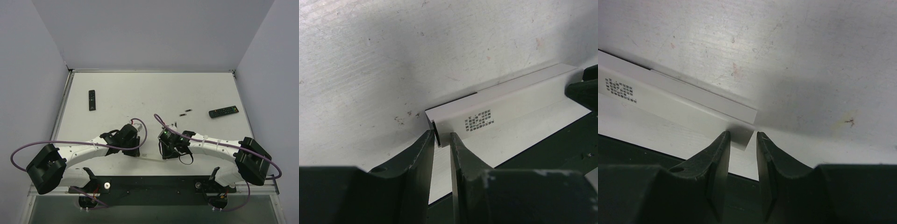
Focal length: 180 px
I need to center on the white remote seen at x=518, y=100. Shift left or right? right
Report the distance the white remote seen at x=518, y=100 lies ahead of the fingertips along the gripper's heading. 28 millimetres
